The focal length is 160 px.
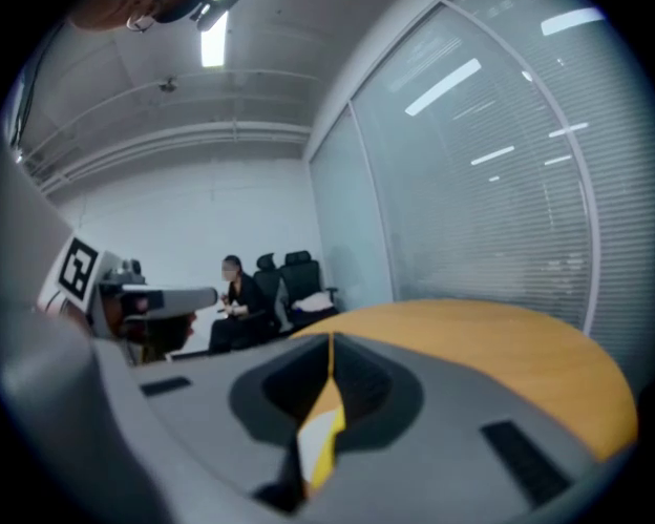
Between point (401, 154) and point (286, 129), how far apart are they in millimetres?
1684

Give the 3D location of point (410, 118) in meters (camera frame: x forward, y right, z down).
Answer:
(0.644, 0.480, -0.824)

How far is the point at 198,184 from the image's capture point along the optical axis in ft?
5.372

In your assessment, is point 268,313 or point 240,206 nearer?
point 268,313

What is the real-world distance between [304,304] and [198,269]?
4.561 ft

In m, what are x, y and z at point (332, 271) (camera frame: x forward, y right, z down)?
(1.986, 0.060, 0.120)

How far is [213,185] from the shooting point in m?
1.718

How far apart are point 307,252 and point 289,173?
1.233m

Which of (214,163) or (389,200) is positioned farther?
(214,163)

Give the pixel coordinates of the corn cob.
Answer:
[328,446]

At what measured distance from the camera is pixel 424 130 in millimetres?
607

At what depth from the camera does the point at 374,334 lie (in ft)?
1.767

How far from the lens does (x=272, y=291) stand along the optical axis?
61.85 inches

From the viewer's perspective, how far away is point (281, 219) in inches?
81.49

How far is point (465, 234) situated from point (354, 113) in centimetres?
128.4

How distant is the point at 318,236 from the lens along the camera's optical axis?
2200 mm

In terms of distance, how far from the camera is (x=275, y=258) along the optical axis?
2.021m
